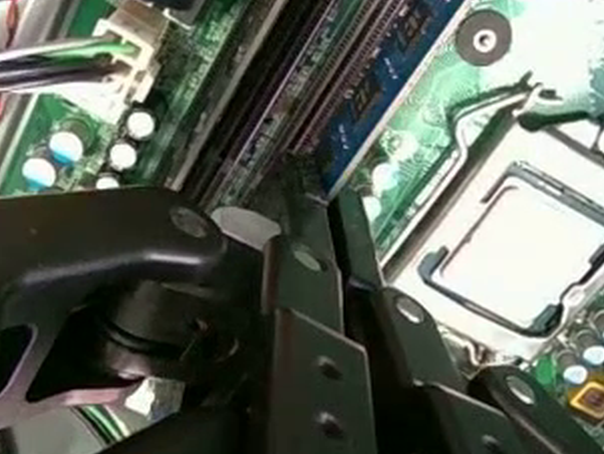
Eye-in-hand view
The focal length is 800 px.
If I'm looking through this camera, how far away is the spot at pixel (462,246)? I need it in meters. A rough figure will do. Just the number.
Answer: 0.20
Say which is nearer to the lens: the spot at pixel (145,217) or the spot at pixel (205,153).
Answer: spot at pixel (145,217)
What depth does the camera see the spot at pixel (45,61) at? I need it in meters. A rough figure will do. Just the number.
Answer: 0.14
How far off is the spot at pixel (502,234) from whoever took this picture? I need it in meters. A rough figure will do. Just the number.
Answer: 0.19
I'd like to know the distance between the spot at pixel (502,234) and the spot at pixel (205,153). I need it in meters. A rough figure will do. Just the number.
Answer: 0.07
From where the camera sits, does the spot at pixel (466,1) lie nearer than the spot at pixel (249,171)?
Answer: yes
